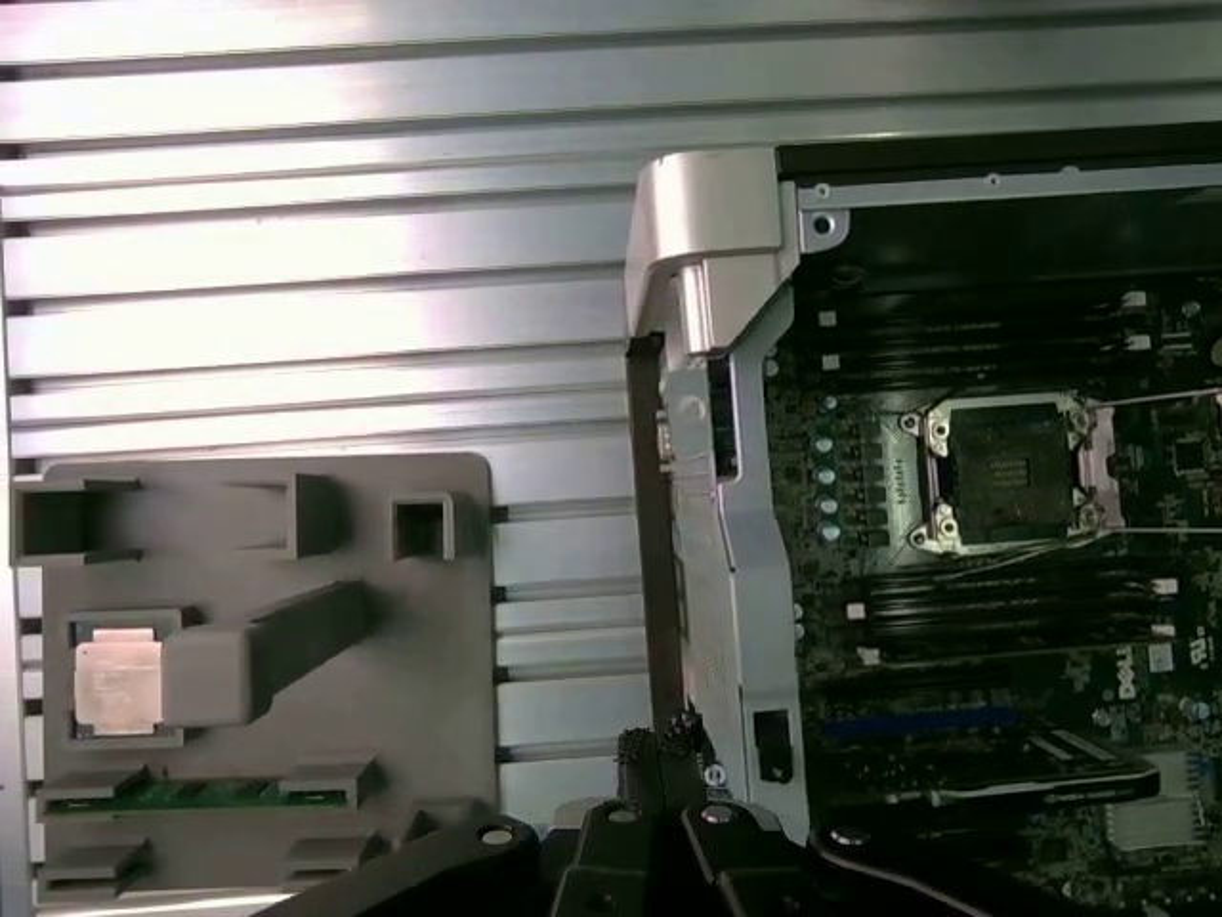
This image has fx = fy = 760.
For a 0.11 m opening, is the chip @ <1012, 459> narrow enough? Yes
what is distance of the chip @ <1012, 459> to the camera 36.3 cm
